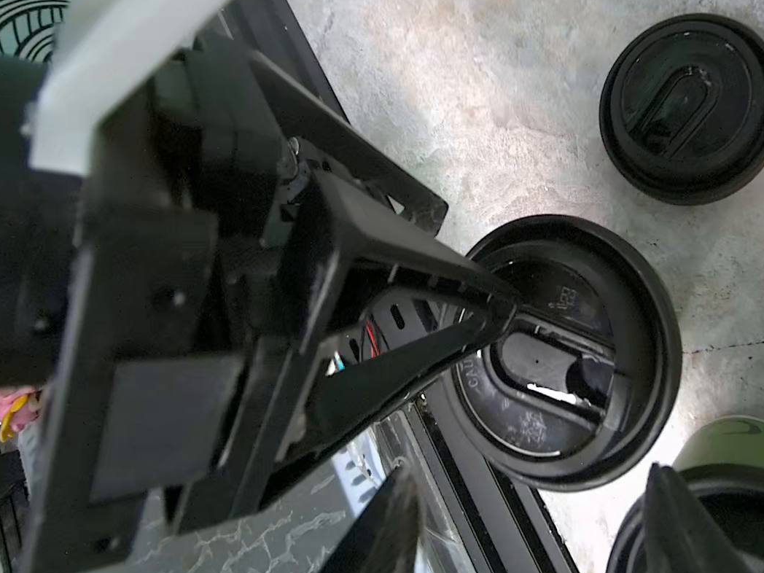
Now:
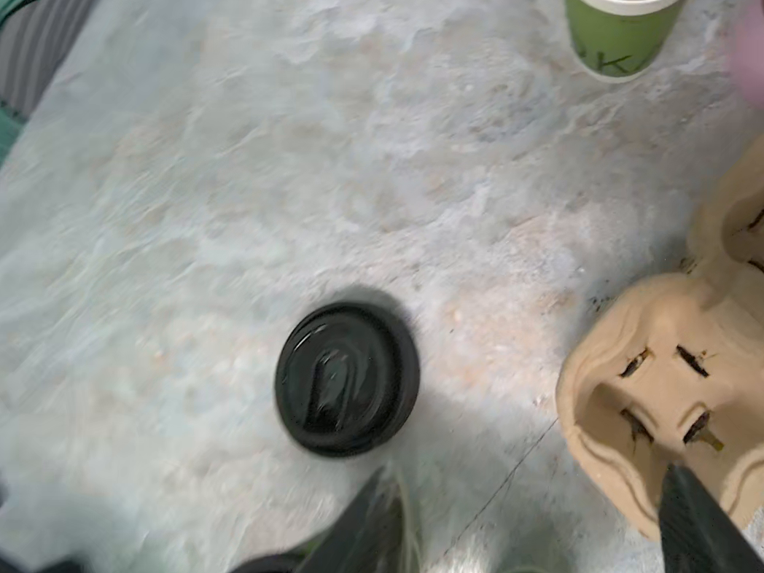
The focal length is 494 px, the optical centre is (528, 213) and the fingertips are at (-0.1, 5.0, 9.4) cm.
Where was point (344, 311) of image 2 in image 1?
[730, 31]
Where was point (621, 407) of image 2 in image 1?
out of view
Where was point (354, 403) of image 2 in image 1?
[694, 141]
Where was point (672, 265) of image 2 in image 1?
out of view
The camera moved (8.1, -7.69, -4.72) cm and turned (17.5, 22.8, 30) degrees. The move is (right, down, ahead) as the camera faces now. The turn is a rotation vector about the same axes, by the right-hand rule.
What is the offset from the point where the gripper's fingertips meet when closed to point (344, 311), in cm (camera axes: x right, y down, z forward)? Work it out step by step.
Match in image 1: (730, 31)
Lens distortion: small, but non-square pixels can throw off triangulation
Estimated depth: about 31.4 cm
Right of the camera: about -11.7 cm
Down from the camera: about 5.8 cm
From the fingertips = (right, down, depth) - fingertips = (-11.7, 5.8, 31.4) - (-0.1, 5.0, 9.4) = (-11.6, 0.8, 22.0) cm
Between the fingers? no
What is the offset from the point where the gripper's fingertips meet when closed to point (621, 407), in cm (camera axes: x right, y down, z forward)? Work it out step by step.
Match in image 1: out of view, so can't triangulate
Estimated depth: about 27.4 cm
Right of the camera: about 5.2 cm
Down from the camera: about 10.1 cm
From the fingertips = (right, down, depth) - fingertips = (5.2, 10.1, 27.4) - (-0.1, 5.0, 9.4) = (5.3, 5.1, 18.0) cm
Between the fingers? no
